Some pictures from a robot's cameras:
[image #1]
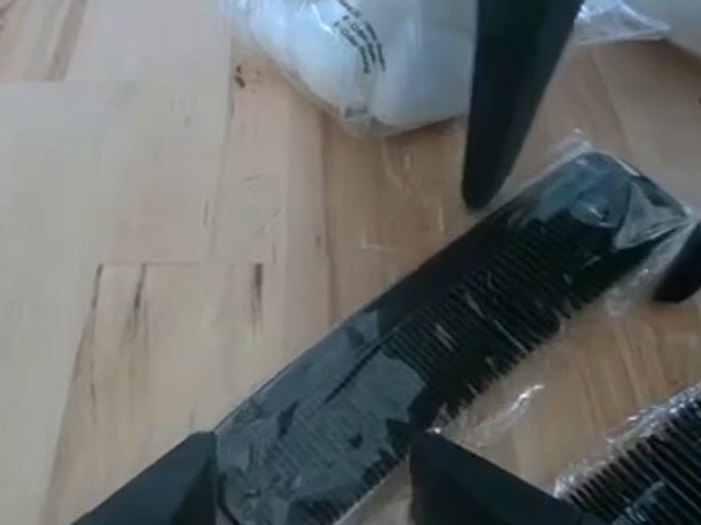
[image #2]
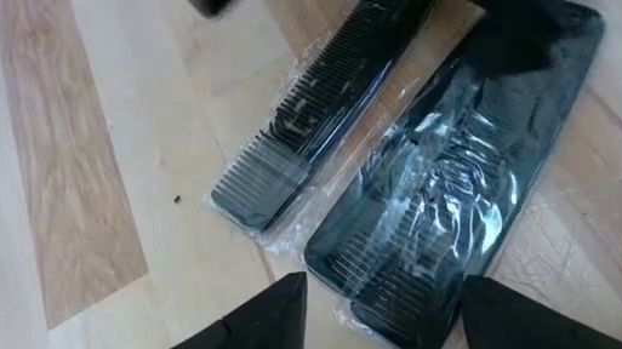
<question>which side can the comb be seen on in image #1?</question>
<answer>Right.</answer>
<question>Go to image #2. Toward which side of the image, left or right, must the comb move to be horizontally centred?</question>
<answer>Left.</answer>
